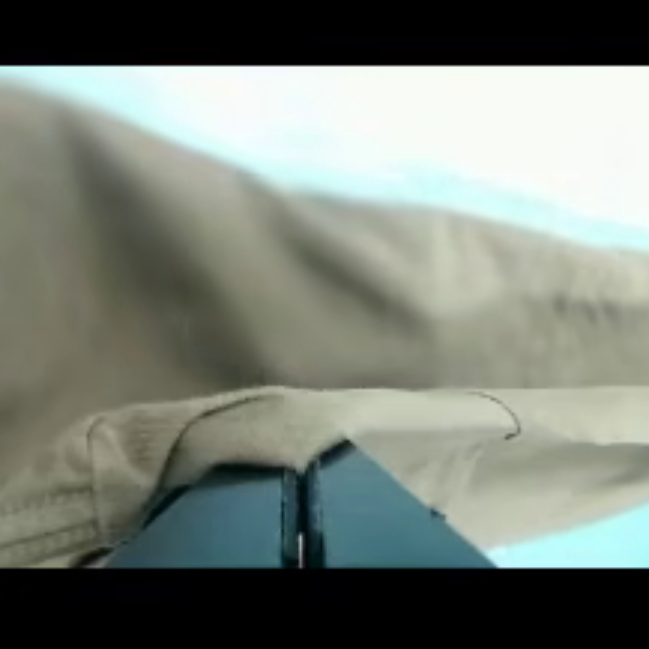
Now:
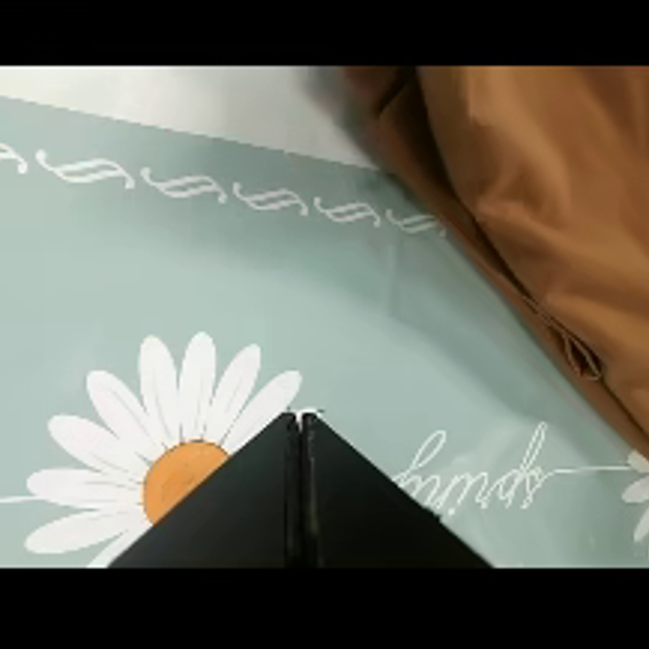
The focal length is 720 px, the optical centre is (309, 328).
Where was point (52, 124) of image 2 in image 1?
out of view
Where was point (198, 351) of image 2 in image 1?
out of view
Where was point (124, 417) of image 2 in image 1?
out of view
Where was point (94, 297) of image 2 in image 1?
out of view
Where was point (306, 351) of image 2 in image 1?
out of view
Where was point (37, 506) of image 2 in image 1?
out of view
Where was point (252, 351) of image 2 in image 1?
out of view
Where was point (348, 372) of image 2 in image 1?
out of view
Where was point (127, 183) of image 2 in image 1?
out of view
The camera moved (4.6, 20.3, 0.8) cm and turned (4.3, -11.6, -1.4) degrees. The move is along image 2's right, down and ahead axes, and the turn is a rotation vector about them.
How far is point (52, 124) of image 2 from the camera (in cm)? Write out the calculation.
Match in image 1: out of view, so can't triangulate
Depth by eye: about 23.6 cm
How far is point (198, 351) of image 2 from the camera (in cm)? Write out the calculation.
Match in image 1: out of view, so can't triangulate
Depth by eye: about 26.9 cm
